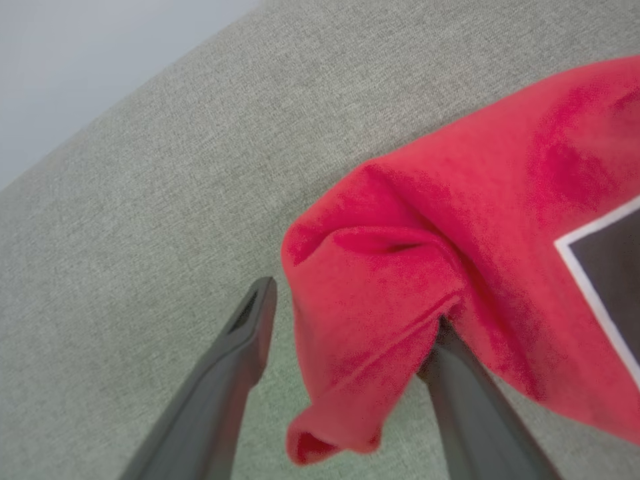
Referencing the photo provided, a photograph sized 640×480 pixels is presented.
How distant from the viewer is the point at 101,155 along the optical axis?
7.92 inches

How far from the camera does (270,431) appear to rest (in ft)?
0.461

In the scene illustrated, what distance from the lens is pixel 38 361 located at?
0.189 meters

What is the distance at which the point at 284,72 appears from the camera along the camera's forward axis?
0.175 meters

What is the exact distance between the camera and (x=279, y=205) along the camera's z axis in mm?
157

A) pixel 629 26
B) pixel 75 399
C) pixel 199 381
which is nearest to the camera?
pixel 199 381

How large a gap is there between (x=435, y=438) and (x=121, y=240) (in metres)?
0.181

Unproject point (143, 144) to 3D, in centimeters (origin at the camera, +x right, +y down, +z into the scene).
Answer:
(-10.3, -5.6, 19.5)

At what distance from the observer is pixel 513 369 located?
98 mm

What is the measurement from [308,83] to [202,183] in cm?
7.6

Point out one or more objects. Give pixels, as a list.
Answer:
- garment (517, 221)

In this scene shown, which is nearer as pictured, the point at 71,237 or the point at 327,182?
the point at 327,182

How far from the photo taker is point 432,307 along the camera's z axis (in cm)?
8.5

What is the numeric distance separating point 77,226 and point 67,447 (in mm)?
119

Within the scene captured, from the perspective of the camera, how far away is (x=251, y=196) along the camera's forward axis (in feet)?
0.536

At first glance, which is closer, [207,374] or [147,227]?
[207,374]

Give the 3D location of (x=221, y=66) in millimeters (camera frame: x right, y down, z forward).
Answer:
(-58, -102, 191)

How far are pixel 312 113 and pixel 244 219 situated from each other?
63 mm
